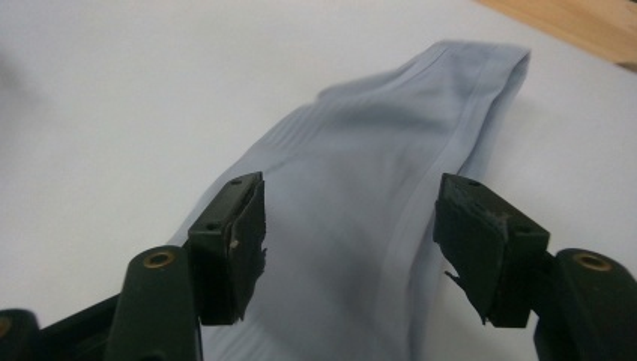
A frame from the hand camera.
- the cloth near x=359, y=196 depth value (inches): 7.4
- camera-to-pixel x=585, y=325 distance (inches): 1.9
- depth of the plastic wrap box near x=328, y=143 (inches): can't see any plastic wrap box
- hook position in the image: not found
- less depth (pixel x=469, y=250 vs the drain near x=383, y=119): not found
